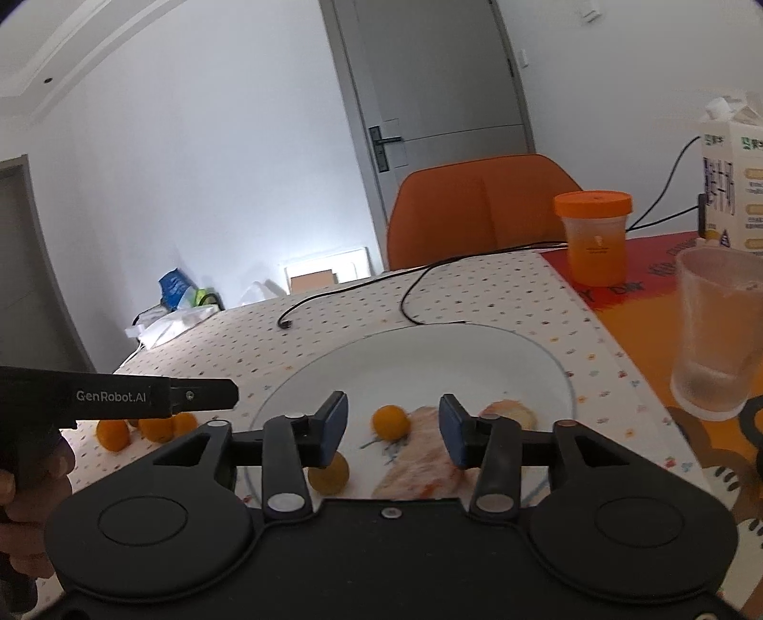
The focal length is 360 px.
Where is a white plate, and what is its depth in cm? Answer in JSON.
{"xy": [429, 353], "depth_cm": 28.5}
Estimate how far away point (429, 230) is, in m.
0.743
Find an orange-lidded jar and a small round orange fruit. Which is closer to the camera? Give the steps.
Orange-lidded jar: at (594, 234), depth ≈ 35.3 cm
Small round orange fruit: at (391, 422), depth ≈ 22.1 cm
Comparison: 22.1 < 35.3
Closer to the camera: small round orange fruit
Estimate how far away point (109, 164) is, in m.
1.586
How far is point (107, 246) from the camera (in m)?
1.810
